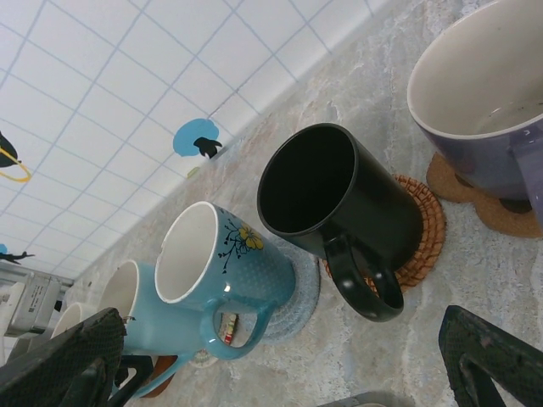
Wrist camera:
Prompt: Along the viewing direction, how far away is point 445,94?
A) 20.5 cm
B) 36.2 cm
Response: A

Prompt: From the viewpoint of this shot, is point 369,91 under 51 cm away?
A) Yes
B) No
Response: A

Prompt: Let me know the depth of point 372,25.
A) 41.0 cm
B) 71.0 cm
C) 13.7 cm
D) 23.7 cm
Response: A

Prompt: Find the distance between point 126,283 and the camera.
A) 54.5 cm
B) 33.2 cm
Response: B

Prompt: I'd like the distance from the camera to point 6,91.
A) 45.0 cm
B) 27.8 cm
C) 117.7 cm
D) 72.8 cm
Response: A

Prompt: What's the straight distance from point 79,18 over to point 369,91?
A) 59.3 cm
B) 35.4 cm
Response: B

